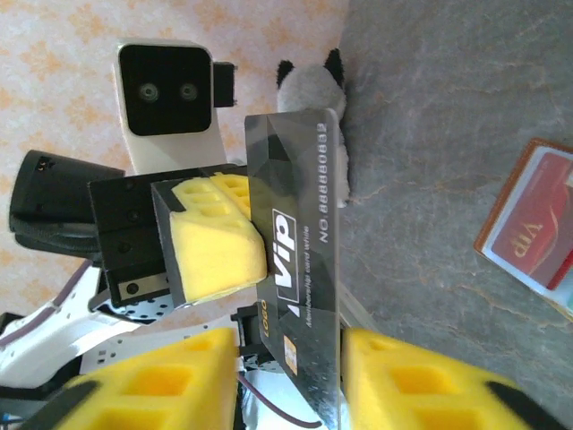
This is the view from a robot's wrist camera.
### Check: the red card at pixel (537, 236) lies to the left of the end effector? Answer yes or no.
no

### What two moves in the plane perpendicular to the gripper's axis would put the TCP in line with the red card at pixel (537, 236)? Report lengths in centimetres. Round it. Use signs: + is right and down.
18, 5

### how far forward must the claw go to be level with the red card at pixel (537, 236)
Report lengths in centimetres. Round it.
15

